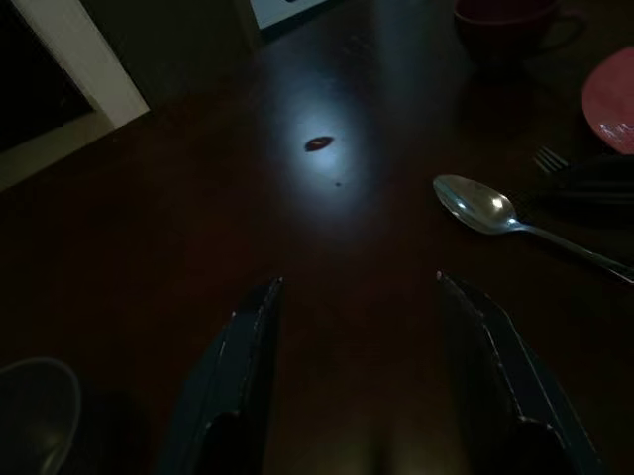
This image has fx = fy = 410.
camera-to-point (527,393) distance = 0.069 meters
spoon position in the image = (476,203)
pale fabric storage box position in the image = No pale fabric storage box visible
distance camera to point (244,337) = 0.081 meters
